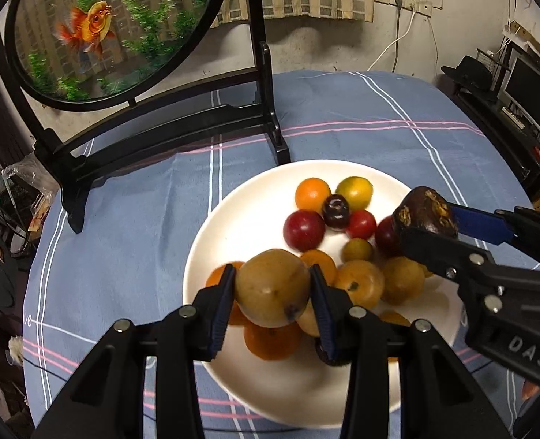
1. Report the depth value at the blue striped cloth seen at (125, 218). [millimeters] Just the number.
254
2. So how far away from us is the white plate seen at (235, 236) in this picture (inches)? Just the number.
8.5
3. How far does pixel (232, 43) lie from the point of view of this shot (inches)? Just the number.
26.0
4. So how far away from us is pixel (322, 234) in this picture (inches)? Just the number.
7.6
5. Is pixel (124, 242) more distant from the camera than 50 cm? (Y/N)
N
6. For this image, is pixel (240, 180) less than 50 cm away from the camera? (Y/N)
Y
